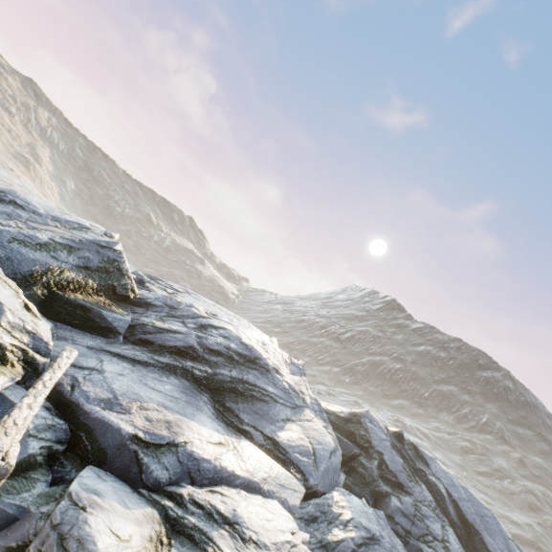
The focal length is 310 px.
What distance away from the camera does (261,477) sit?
419 inches

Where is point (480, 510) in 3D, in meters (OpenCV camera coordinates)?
(13.33, 15.38, 19.91)

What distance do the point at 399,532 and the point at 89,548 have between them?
53.5 feet

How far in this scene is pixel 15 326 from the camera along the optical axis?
7.86 meters

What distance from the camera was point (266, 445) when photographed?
13263 millimetres

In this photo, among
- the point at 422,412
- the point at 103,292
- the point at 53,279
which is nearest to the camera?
the point at 53,279

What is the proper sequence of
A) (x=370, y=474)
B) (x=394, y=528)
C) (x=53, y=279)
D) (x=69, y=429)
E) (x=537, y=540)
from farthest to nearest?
1. (x=537, y=540)
2. (x=370, y=474)
3. (x=394, y=528)
4. (x=53, y=279)
5. (x=69, y=429)

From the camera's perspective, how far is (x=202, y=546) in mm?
6924

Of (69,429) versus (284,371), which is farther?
(284,371)

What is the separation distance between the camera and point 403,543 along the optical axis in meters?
15.3

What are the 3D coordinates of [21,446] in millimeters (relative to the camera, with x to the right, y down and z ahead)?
(-6127, 4118, 7066)

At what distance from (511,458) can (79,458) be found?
8542 centimetres

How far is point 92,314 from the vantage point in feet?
41.9

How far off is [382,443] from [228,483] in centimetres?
1472

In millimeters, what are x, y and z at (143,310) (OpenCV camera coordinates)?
(-7231, 1940, 16453)

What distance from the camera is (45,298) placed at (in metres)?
11.9

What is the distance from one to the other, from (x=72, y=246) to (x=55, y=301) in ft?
8.12

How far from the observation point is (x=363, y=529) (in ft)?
43.4

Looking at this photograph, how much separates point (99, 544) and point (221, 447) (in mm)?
5496

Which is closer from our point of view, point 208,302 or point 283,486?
point 283,486

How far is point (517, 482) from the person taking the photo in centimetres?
5476

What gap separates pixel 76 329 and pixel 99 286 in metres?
2.53

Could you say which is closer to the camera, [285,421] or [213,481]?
[213,481]
